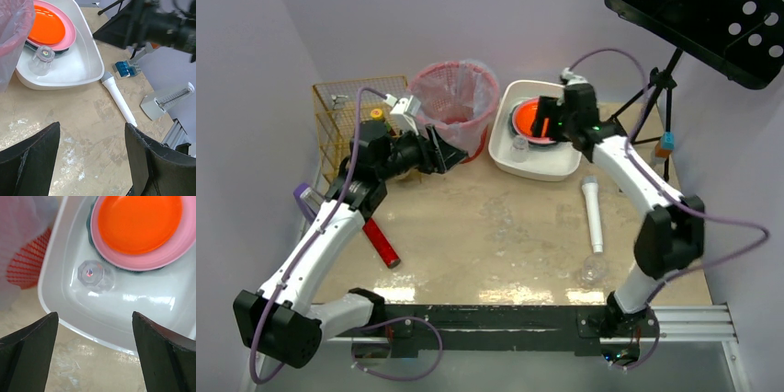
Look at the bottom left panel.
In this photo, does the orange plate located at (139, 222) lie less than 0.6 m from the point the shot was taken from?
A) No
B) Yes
B
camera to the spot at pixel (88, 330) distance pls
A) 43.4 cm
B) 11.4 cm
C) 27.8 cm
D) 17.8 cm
C
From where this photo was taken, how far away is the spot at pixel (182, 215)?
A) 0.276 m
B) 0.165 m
A
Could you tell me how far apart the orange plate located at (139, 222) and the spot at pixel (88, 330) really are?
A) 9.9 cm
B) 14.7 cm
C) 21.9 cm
C
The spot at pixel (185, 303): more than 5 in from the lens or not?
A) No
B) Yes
B
